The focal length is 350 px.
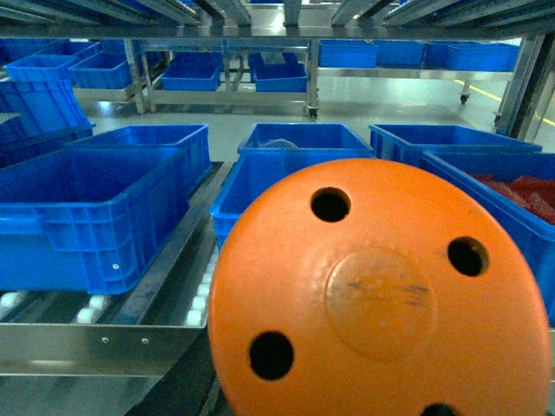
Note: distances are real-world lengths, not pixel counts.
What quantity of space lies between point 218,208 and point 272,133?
0.87m

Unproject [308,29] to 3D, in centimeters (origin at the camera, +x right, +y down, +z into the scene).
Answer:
(7.0, -55.1, 102.2)

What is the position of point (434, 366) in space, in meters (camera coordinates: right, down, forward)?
(0.031, 0.031, 0.070)

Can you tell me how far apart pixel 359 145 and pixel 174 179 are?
52.8cm

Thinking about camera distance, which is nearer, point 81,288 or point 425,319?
point 425,319

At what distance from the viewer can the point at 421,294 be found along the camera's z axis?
7.5 cm

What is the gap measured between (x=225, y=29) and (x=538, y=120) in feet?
3.49

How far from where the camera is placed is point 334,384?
7.0 cm

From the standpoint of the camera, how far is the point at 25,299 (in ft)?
1.91

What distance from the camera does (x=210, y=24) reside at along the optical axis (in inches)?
42.56

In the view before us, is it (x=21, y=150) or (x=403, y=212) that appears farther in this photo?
(x=21, y=150)

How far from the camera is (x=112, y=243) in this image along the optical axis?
21.26 inches

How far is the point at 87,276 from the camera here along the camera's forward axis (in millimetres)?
553

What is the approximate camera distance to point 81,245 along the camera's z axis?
532 mm

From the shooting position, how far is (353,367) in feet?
0.23

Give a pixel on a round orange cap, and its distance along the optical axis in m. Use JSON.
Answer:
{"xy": [381, 295], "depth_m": 0.075}

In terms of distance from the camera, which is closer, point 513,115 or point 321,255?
point 321,255
